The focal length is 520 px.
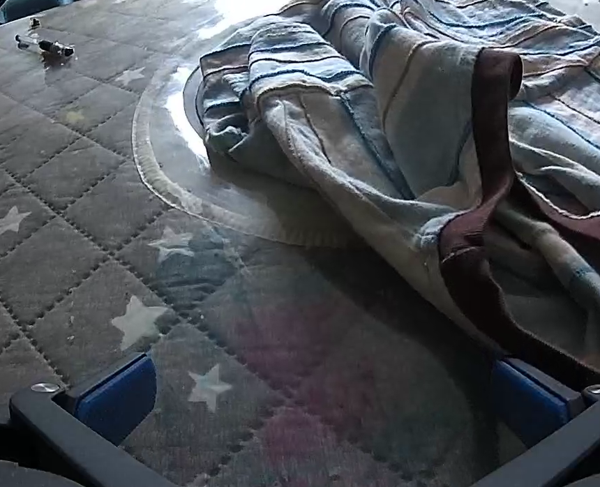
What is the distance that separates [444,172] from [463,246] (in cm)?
5.8

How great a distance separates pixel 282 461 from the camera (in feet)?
0.510

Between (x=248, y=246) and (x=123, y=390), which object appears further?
(x=248, y=246)

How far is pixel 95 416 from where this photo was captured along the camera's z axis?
0.106 meters

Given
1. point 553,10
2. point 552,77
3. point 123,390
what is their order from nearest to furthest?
point 123,390
point 552,77
point 553,10

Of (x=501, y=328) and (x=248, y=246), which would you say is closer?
(x=501, y=328)

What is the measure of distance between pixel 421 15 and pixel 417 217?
20.7 cm

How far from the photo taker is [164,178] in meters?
0.271

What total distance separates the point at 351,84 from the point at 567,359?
179 mm

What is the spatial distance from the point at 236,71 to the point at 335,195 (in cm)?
17.2

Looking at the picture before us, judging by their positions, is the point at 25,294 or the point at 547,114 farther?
the point at 547,114

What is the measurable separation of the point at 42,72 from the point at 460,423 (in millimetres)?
442

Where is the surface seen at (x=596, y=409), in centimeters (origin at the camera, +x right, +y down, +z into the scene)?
(5.5, 3.2, 8.3)

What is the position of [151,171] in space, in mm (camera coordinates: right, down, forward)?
(-82, -39, 275)

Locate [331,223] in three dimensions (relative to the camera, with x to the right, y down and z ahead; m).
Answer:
(0.014, -0.009, 0.230)

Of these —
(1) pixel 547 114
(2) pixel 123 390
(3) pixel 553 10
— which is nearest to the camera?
(2) pixel 123 390

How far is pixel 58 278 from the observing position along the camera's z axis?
0.738ft

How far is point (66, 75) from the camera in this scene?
39.6 cm

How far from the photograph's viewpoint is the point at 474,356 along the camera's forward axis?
174 millimetres

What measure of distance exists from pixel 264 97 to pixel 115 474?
0.214 metres

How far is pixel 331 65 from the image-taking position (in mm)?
292

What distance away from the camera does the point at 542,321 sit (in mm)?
172

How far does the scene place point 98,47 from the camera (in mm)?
435
